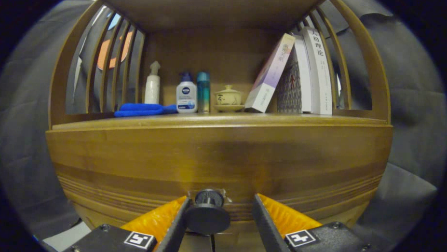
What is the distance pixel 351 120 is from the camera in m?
0.13

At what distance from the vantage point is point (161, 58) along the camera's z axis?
1.478 ft

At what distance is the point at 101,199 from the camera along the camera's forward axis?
13.2 cm

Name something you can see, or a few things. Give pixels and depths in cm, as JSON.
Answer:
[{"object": "countertop", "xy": [218, 121], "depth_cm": 13.2}]

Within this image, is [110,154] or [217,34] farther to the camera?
[217,34]

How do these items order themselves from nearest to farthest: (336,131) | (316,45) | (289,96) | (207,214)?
(207,214) < (336,131) < (316,45) < (289,96)

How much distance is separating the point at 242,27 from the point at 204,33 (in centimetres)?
13.5

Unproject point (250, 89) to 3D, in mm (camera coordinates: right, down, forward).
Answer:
(82, -131, 468)

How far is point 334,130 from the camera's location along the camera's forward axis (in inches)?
5.01

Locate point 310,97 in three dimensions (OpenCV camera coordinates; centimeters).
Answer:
(19.6, -7.6, 30.6)

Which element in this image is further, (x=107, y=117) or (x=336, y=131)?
(x=107, y=117)

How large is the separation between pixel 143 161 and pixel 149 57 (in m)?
0.48

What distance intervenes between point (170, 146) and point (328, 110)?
0.32 meters

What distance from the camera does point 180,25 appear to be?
413 millimetres

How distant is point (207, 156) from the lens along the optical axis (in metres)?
0.13

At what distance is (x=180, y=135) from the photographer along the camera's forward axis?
0.419ft

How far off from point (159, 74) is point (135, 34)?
0.20m

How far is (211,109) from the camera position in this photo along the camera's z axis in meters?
0.47
